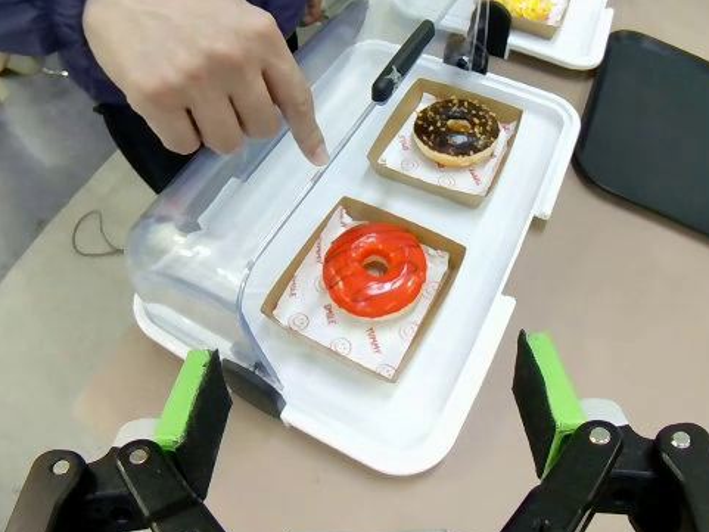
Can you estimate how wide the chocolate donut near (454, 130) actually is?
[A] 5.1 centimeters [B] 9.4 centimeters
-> [B] 9.4 centimeters
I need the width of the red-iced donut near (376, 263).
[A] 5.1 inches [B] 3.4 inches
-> [B] 3.4 inches
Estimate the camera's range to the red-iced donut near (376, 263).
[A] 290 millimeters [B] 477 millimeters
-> [B] 477 millimeters
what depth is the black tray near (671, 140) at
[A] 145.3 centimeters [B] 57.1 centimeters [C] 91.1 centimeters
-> [B] 57.1 centimeters
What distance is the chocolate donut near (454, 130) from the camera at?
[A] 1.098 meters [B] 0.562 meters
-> [B] 0.562 meters
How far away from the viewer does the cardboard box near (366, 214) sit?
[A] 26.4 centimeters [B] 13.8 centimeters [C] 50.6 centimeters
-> [C] 50.6 centimeters
